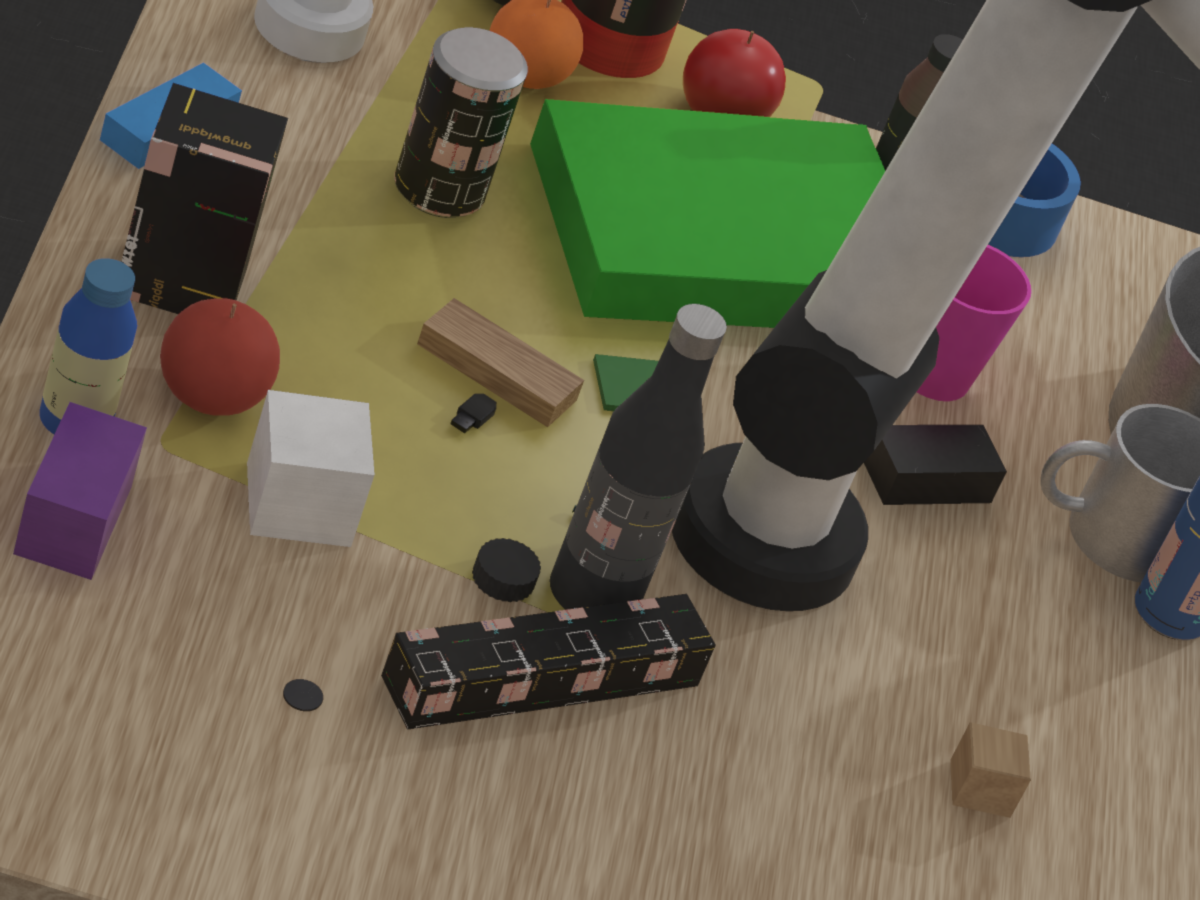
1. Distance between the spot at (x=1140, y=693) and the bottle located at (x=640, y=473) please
40 cm
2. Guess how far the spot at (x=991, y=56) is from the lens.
195 cm
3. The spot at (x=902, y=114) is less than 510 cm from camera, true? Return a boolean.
true
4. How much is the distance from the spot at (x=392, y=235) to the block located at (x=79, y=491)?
41 cm
